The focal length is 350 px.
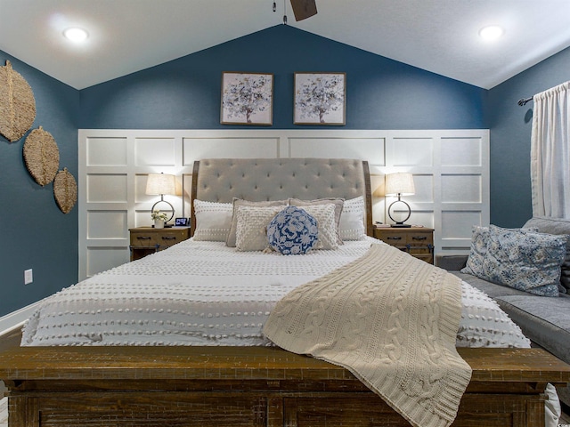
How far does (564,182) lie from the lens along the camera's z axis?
2.91m

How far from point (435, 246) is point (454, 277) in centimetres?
252

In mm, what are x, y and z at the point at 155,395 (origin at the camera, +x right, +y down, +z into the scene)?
(-437, 614, 1188)

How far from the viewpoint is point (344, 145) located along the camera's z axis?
3898 mm

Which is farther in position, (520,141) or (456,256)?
(520,141)

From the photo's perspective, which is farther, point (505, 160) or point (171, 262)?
point (505, 160)

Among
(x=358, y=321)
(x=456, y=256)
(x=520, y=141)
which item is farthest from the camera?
(x=520, y=141)

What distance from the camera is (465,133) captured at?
3895mm

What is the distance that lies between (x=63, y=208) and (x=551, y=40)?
4728 mm

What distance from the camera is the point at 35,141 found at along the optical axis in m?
3.20

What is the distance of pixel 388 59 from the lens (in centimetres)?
390

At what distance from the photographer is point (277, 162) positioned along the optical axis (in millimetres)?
3717

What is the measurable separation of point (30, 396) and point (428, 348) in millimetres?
1353

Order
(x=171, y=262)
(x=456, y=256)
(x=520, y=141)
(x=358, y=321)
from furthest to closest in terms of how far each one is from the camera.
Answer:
1. (x=520, y=141)
2. (x=456, y=256)
3. (x=171, y=262)
4. (x=358, y=321)

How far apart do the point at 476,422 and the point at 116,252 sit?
148 inches

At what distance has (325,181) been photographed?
3.66 meters

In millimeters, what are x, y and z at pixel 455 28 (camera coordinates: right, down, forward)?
(1495, -1628, 3086)

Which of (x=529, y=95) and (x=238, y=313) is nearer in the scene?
(x=238, y=313)

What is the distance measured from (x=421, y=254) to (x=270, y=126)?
6.85ft

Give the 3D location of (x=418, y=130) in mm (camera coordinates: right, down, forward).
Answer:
(1477, -924, 3906)

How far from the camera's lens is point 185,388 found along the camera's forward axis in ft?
3.89

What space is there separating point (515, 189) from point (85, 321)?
386 centimetres

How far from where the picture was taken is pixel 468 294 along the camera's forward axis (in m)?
1.36
